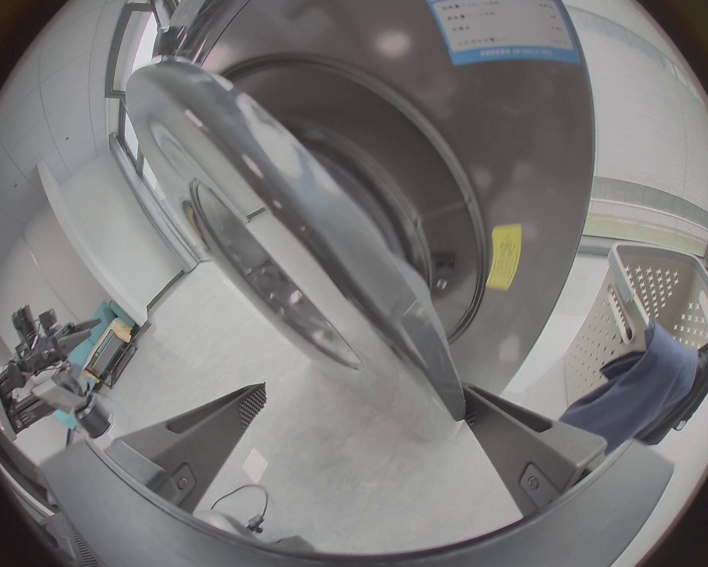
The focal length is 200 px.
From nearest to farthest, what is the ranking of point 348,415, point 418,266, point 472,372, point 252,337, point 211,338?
point 418,266, point 472,372, point 348,415, point 252,337, point 211,338

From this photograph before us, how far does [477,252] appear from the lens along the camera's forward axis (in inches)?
5.06

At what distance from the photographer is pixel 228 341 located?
39.42 inches

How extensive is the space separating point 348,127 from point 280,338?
2.962 feet

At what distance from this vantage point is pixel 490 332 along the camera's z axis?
17.4 cm

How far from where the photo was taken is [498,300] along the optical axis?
0.144 metres

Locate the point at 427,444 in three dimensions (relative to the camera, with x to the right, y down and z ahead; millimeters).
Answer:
(180, 392, 387)

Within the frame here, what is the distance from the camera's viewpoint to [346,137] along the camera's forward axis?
0.118 metres

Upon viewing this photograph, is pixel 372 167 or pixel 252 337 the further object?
pixel 252 337

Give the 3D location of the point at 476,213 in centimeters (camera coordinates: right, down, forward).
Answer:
(7.7, -4.4, 11.0)

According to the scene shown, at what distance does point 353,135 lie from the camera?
115 millimetres

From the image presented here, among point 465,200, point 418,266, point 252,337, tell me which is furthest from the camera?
point 252,337

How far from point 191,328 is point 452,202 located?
1826 mm

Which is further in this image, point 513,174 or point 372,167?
point 372,167

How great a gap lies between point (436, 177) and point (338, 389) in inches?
25.09

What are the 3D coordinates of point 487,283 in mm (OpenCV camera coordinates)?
(106, 0, 139)

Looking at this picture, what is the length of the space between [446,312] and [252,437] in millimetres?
751

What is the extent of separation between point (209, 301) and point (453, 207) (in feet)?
6.313

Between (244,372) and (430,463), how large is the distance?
80.1 cm

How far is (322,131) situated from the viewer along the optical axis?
122 millimetres

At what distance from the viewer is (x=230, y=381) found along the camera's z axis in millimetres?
766

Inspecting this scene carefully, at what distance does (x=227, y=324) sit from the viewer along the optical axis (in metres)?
1.145

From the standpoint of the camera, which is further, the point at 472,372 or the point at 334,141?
the point at 472,372
